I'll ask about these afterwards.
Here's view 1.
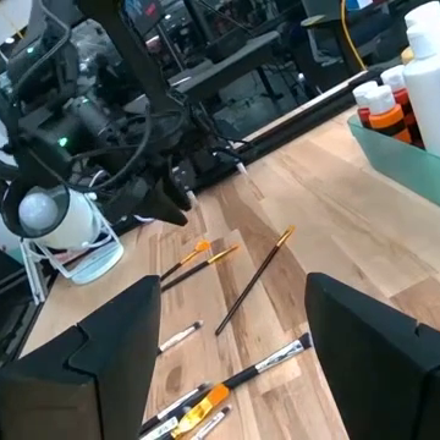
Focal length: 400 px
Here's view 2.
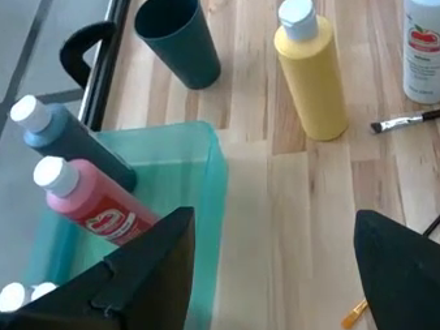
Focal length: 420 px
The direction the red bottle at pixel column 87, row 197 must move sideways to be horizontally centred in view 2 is right.
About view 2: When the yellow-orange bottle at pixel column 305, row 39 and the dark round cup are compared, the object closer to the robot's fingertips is the yellow-orange bottle.
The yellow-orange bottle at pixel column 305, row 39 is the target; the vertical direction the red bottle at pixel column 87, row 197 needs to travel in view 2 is up.
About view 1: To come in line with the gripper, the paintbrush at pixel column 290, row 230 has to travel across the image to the left.
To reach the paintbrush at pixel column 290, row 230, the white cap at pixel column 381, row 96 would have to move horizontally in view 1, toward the left.
